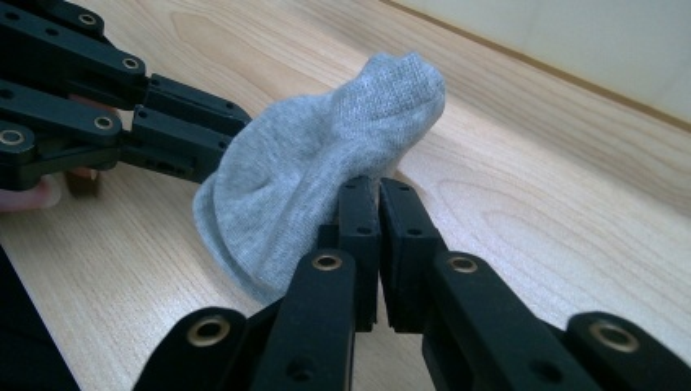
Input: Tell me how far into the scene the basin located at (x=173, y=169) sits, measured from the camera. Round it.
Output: I can't see the basin here.
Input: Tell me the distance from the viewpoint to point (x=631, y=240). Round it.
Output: approximately 12 centimetres
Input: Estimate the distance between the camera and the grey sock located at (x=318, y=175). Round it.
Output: approximately 9 centimetres
